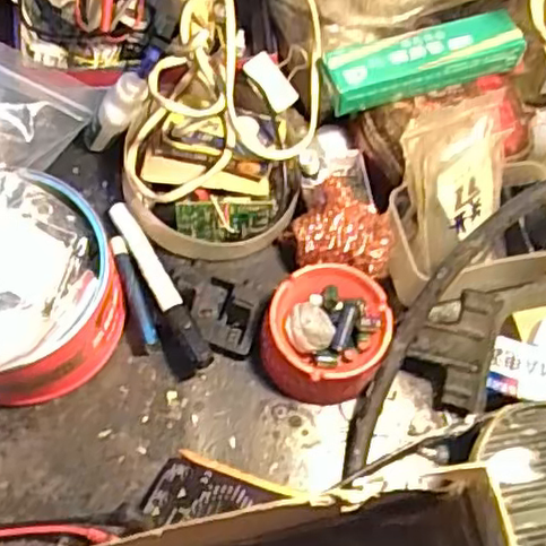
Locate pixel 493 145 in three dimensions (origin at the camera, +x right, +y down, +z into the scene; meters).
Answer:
(0.144, -0.084, 0.485)

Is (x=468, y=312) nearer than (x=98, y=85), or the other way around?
(x=468, y=312)

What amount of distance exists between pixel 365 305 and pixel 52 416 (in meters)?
0.217

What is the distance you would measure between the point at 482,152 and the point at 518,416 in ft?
0.558

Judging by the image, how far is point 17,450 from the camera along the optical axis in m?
0.468

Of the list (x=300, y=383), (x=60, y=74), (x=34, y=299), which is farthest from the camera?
(x=60, y=74)

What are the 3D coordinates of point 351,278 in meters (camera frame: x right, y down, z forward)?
(0.052, 0.004, 0.492)

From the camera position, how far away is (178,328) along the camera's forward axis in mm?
482

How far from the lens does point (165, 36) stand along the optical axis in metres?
0.542

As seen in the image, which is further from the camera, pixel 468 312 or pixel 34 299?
pixel 468 312

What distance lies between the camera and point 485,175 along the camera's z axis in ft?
1.619

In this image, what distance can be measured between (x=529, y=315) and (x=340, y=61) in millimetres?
213

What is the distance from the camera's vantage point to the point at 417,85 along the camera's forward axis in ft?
1.699

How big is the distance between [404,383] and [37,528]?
254mm

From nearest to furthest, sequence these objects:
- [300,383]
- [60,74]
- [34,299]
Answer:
1. [34,299]
2. [300,383]
3. [60,74]

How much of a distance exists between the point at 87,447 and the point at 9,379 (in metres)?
0.081

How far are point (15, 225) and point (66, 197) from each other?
3.6 cm

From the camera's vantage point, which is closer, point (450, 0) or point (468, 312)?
point (468, 312)

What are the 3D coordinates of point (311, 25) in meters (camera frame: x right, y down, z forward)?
(0.027, -0.175, 0.521)

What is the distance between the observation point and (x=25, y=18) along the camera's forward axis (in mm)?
560

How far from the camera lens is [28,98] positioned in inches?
20.68

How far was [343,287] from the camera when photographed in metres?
0.494

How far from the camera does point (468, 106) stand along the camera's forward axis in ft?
1.568
